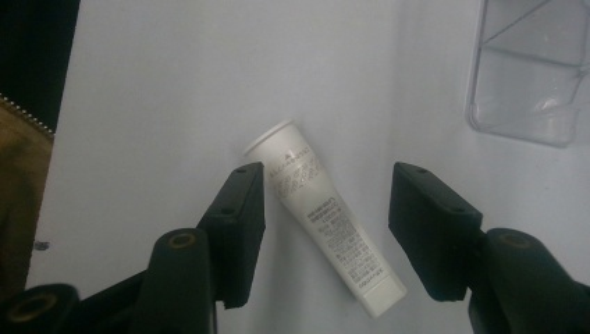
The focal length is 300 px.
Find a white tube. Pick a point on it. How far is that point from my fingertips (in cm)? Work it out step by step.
Where the fingertips would meet: pixel (318, 184), depth ≈ 11.2 cm
White tube: pixel (323, 226), depth ≈ 12.2 cm
Forward = object depth − fingertip depth = 12.2 − 11.2 = 1.0 cm
Right of the fingertips ≈ 0.3 cm
Down from the fingertips ≈ 1.7 cm
Total distance = √(forward² + right² + down²) = √(1.0² + 0.3² + 1.7²) = 2.0 cm
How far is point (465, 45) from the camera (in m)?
0.155
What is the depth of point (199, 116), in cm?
14.2
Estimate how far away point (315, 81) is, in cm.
14.7
